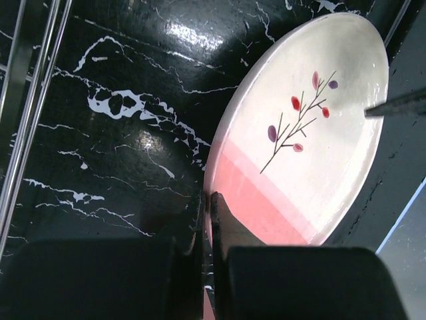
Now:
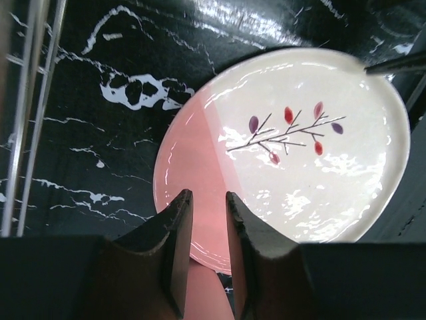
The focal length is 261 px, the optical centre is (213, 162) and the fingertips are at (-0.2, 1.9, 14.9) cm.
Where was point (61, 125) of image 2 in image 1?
[51, 131]
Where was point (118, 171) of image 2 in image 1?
[99, 172]
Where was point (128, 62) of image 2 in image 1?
[111, 79]
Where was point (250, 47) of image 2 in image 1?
[212, 69]
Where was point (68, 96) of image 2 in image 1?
[59, 106]
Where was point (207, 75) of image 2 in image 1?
[177, 91]
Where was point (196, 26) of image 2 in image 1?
[168, 52]
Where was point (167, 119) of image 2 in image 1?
[143, 127]
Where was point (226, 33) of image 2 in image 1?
[192, 59]
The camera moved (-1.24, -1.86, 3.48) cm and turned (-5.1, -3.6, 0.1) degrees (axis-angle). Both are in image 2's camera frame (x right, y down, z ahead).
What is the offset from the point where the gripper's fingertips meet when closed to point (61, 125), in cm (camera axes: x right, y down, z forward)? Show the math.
Same point in image 1: (51, 131)
Lens distortion: small
Without the rotation = (51, 131) rotated by (5.1, 3.6, -0.1) degrees = (71, 109)
Parallax in y = 109 - 125 = -16 px
Pixels from centre = 109 - 162 = -53 px
Depth = (focal length · move down - pixels from centre · move ahead) / parallax = (261 · (-1.86) - (-53) · 3.48) / (-16) = (-485.46 - (-184.44)) / (-16) = -301.02 / (-16) = 18.8 cm
Right of the camera ≈ -11.1 cm
Down from the camera ≈ -2.7 cm
Offset = (right, down, depth) - fingertips = (-11.1, -2.7, 18.8) - (-0.2, 1.9, 14.9) = (-10.9, -4.6, 3.9) cm
Is that point where the fingertips would close? no
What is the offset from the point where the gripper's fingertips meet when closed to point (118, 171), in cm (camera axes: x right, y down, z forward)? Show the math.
Same point in image 1: (99, 172)
Lens distortion: small
Without the rotation = (99, 172) rotated by (5.1, 3.6, -0.1) degrees = (118, 149)
Parallax in y = 149 - 171 = -22 px
Pixels from centre = 149 - 162 = -13 px
Depth = (focal length · move down - pixels from centre · move ahead) / parallax = (261 · (-1.86) - (-13) · 3.48) / (-22) = (-485.46 - (-45.24)) / (-22) = -440.22 / (-22) = 20.0 cm
Right of the camera = (x - centre x) · depth / focal length = (118 - 213) · 20.0 / 261 = -7.3 cm
Down from the camera = (y - centre y) · depth / focal length = (171 - 162) · 20.0 / 261 = 0.7 cm
Offset = (right, down, depth) - fingertips = (-7.3, 0.7, 20.0) - (-0.2, 1.9, 14.9) = (-7.1, -1.2, 5.1) cm
Is that point where the fingertips would close? no
